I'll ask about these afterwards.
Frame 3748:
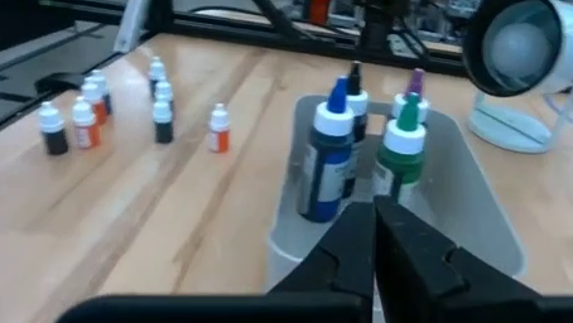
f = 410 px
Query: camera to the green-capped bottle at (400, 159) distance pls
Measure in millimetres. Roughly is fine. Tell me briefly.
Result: Around 282 millimetres.
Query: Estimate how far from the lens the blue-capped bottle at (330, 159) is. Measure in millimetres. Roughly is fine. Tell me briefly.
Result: Its depth is about 300 millimetres.
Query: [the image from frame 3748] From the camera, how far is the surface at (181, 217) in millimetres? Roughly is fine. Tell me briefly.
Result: It's about 336 millimetres away.
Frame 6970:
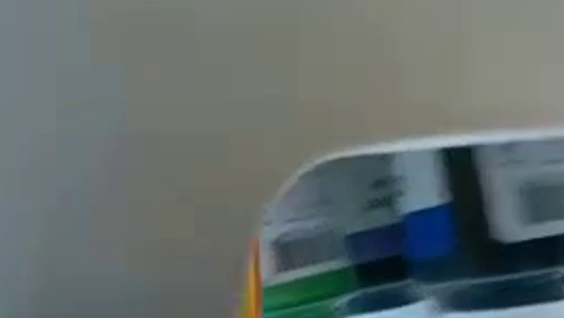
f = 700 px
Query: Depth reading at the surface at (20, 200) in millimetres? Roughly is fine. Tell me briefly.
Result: 73 millimetres, roughly.
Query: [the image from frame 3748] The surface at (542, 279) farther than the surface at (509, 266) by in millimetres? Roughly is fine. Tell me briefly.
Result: Depth difference is 89 millimetres.
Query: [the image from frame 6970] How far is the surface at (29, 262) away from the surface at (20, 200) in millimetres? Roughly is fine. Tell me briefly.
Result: Estimated: 7 millimetres.
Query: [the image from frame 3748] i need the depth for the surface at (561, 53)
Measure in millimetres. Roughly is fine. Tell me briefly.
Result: 354 millimetres, roughly.
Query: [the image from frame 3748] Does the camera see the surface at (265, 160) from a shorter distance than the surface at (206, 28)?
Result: Yes.
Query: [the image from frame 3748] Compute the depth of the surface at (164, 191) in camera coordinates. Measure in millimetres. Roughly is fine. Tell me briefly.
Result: That's 361 millimetres.
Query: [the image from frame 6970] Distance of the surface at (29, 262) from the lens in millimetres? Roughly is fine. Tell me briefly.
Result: Roughly 72 millimetres.
